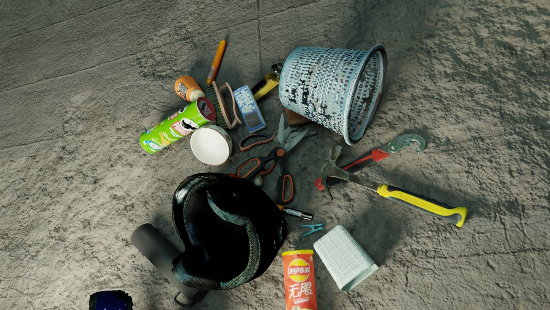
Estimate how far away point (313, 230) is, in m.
0.923
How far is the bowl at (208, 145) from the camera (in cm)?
105.8
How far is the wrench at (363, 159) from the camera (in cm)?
93.6
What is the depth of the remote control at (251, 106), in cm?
106.1
